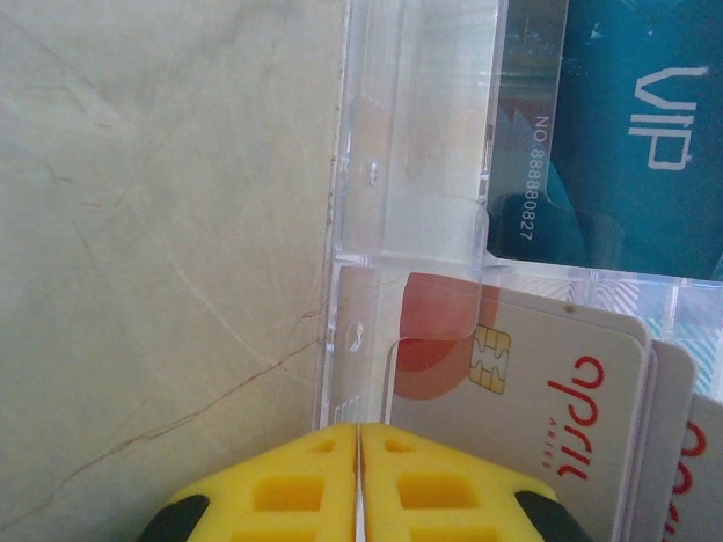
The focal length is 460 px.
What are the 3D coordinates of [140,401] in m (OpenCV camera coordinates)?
(-0.029, 0.017, 0.060)

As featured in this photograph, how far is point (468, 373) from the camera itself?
88mm

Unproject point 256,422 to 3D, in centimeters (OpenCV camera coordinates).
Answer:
(-1.9, 2.7, 8.1)

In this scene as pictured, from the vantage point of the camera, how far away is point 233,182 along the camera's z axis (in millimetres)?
70

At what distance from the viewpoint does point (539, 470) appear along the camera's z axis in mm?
77

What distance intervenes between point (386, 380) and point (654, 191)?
64 millimetres

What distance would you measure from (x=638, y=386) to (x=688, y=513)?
0.02 meters

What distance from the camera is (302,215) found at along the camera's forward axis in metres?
0.09

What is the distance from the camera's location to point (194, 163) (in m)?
0.06

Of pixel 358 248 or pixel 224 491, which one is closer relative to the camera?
pixel 224 491

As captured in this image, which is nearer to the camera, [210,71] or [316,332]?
[210,71]

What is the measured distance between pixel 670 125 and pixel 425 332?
5.7 centimetres

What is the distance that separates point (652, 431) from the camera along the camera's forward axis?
67 millimetres

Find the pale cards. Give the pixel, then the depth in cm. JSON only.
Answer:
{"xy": [537, 376], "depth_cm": 7.8}

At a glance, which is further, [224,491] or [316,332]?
[316,332]

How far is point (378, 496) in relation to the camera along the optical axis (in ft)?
0.21

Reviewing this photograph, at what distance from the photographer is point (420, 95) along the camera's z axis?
10.8 centimetres
